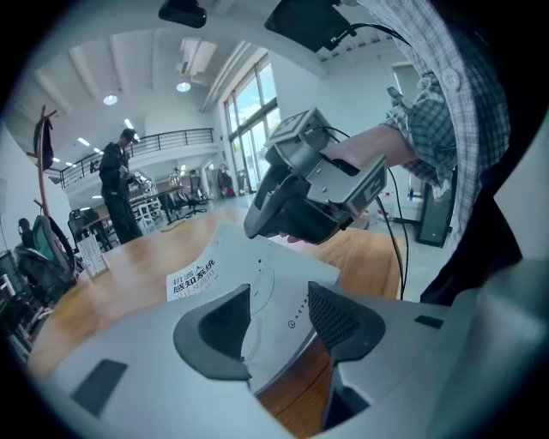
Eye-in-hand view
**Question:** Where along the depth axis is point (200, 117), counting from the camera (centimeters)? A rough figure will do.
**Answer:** Around 407 centimeters.

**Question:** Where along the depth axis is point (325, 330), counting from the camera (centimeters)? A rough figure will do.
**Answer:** Around 7 centimeters.

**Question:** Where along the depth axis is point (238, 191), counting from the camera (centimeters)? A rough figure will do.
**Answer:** Around 488 centimeters.

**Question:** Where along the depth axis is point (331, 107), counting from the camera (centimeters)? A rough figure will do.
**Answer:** Around 176 centimeters.

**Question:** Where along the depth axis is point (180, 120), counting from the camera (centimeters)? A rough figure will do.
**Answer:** Around 363 centimeters.

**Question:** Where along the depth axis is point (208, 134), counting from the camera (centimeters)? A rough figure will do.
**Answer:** Around 452 centimeters.

